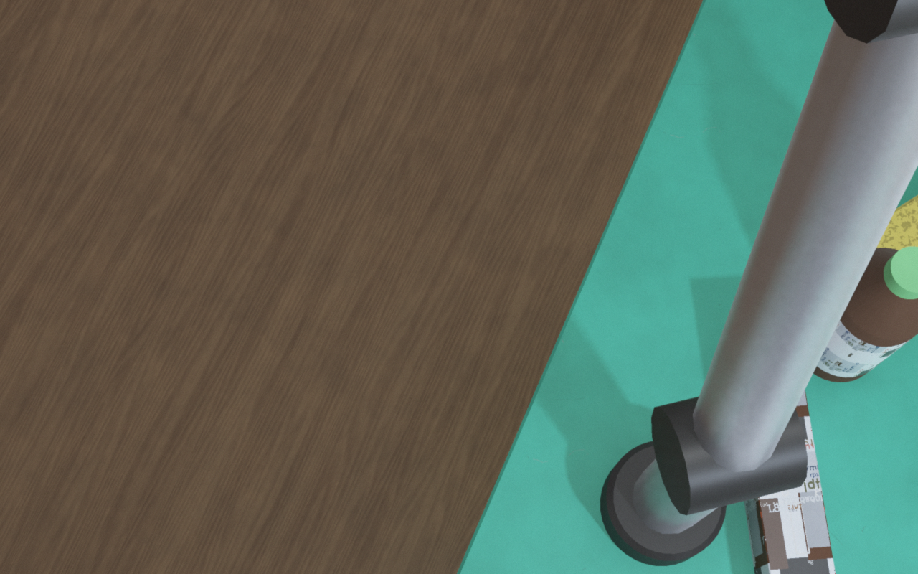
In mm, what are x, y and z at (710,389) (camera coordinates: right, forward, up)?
(124, 698, -51)

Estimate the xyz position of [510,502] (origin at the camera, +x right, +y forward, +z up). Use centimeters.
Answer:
(3.5, 95.4, -14.6)

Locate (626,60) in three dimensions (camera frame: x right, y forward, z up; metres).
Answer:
(0.241, 2.029, 0.326)

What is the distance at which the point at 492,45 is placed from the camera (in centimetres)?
202.4

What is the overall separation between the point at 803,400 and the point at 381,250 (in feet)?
3.378

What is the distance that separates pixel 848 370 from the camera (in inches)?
37.98

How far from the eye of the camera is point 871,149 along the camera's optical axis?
0.491 metres

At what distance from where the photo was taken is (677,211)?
40.49 inches

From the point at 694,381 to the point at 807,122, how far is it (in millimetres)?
499

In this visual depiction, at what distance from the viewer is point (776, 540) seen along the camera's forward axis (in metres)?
0.920

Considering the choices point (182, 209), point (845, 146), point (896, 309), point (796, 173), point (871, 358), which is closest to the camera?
point (845, 146)

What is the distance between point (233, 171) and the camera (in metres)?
1.939

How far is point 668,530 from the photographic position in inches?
35.61

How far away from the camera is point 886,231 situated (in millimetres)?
1006

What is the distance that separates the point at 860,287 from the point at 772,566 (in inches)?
7.46

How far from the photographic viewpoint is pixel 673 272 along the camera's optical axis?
1013 millimetres

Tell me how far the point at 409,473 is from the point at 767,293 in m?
1.265

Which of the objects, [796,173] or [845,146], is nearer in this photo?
[845,146]

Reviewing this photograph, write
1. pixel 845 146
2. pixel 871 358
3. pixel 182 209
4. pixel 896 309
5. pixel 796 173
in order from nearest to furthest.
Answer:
pixel 845 146, pixel 796 173, pixel 896 309, pixel 871 358, pixel 182 209

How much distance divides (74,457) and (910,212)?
116.8 cm

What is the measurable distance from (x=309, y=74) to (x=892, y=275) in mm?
1265

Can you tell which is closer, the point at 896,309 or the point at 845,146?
the point at 845,146

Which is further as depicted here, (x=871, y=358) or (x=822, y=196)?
(x=871, y=358)
